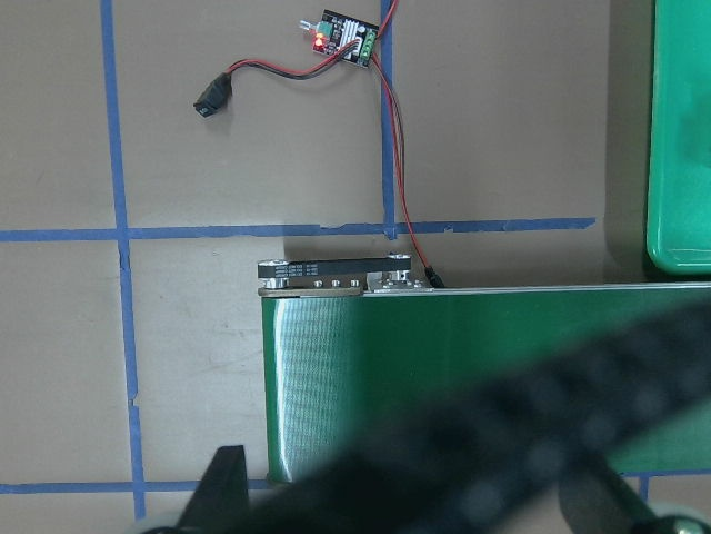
Does the green tray seen at (680, 167) lie left or right of the jaws?
right
Is the green tray seen at (680, 167) higher or lower than the gripper's aim point in the wrist camera, and by what distance? (Unit: millimetres)
114 millimetres up
distance camera the green tray seen at (680, 167)
(Unit: millimetres)
460 millimetres
